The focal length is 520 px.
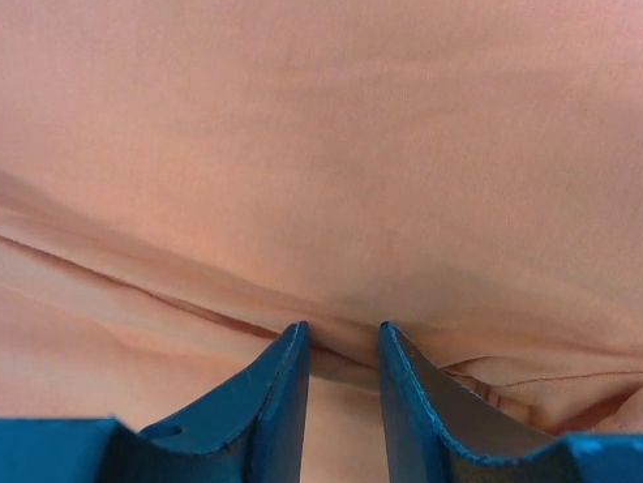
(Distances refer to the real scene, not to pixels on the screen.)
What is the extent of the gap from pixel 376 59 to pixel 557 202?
0.187 feet

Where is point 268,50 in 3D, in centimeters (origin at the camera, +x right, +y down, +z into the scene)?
(-1.4, -5.0, 13.7)

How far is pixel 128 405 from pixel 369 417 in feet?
0.296

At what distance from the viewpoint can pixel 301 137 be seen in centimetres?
14.1

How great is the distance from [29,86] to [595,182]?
0.526 feet

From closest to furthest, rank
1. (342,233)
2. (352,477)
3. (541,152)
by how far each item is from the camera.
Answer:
1. (541,152)
2. (342,233)
3. (352,477)

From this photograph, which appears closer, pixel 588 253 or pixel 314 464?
pixel 588 253

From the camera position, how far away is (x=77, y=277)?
0.585 ft

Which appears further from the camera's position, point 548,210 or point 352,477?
point 352,477

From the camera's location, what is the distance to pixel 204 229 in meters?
0.156

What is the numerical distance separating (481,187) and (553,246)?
23mm

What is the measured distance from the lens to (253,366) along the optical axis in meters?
0.107

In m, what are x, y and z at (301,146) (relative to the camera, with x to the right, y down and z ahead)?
(-0.005, -0.025, 0.142)

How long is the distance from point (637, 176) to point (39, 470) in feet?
0.416

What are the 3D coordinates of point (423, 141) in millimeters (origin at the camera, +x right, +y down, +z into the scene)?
(26, -25, 131)

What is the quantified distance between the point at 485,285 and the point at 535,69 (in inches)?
2.11

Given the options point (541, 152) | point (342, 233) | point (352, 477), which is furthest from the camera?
point (352, 477)

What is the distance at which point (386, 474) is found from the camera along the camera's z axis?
16.2cm

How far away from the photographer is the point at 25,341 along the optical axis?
0.193 m

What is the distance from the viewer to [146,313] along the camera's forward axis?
0.173 metres

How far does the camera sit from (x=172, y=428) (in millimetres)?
73

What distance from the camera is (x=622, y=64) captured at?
4.44 inches

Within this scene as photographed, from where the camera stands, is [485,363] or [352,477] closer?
[485,363]
